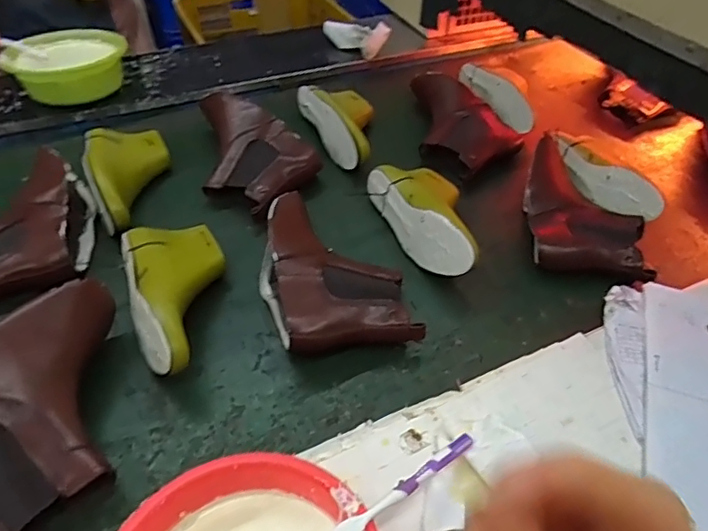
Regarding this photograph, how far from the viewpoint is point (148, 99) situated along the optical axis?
3.365 ft

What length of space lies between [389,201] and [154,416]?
407 millimetres

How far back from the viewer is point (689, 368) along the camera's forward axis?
550mm

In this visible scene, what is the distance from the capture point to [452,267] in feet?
2.203

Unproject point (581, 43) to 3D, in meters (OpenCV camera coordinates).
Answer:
(0.353, -0.344, 0.814)

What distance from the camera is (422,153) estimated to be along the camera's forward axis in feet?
3.006

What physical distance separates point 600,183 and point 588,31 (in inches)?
9.14

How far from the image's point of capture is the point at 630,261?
2.207ft

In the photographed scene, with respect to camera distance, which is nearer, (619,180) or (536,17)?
(619,180)

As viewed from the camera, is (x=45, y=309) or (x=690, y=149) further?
(x=690, y=149)

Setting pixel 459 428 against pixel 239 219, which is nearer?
pixel 459 428

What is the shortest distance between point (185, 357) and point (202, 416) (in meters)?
0.066

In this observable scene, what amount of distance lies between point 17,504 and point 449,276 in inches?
19.32

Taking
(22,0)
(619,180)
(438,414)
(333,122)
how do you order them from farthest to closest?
(22,0) > (333,122) > (619,180) > (438,414)

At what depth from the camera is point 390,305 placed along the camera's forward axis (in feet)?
2.024

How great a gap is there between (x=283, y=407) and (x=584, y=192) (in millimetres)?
550

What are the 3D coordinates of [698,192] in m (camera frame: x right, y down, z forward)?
(0.596, -0.126, 0.893)

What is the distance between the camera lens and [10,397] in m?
0.514

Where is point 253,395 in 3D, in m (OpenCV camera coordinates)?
(-0.106, 0.139, 0.591)

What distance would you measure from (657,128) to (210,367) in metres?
0.932

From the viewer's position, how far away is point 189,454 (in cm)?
54.5

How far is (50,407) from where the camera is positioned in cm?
54.4

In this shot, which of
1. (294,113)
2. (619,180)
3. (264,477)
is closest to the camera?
(264,477)
